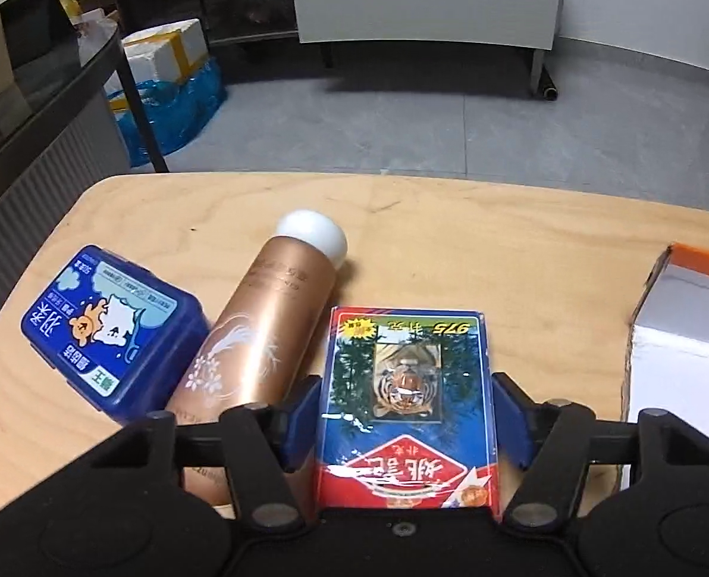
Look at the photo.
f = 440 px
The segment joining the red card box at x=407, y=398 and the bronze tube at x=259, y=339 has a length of 5.4 centimeters.
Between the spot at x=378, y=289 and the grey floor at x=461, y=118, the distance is 93.8 centimeters.
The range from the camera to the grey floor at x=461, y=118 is 100.4 centimeters.
